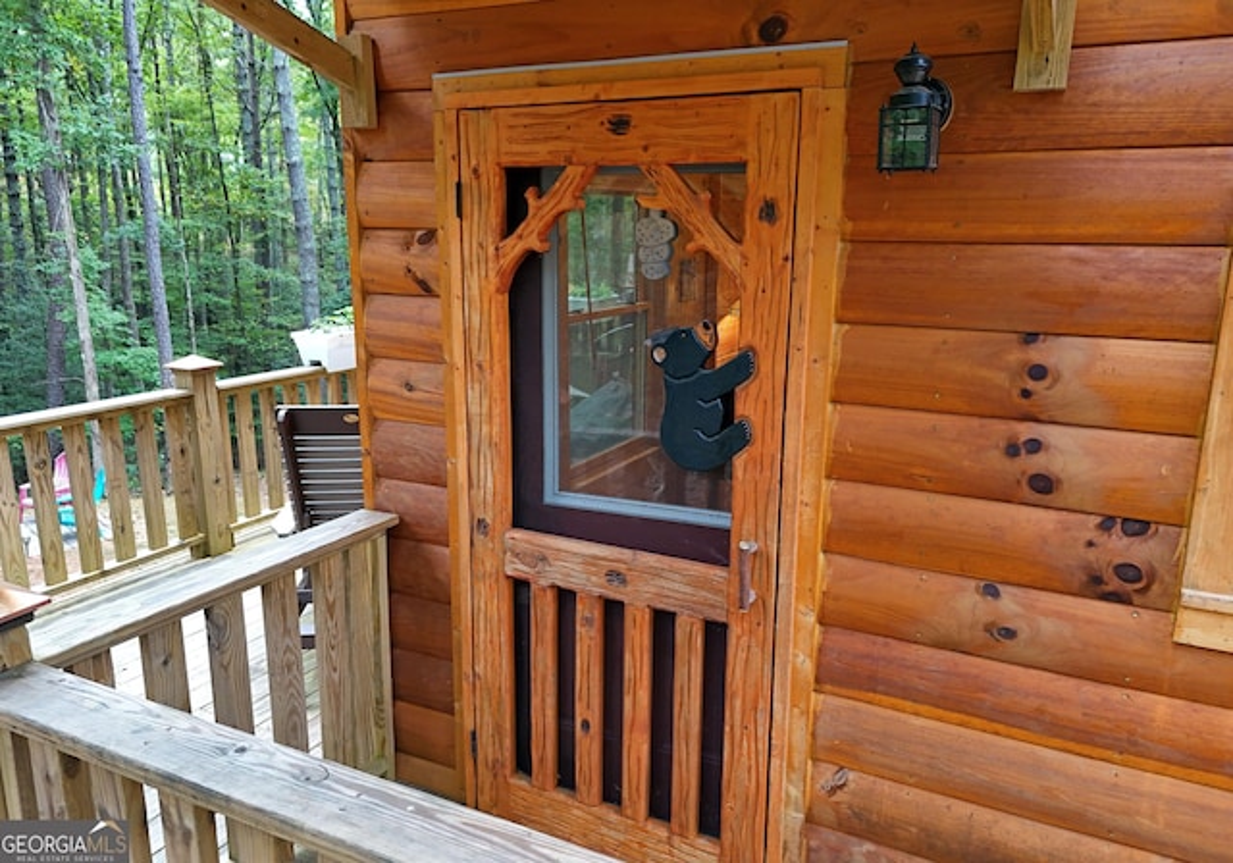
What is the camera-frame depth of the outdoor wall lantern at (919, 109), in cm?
159.8
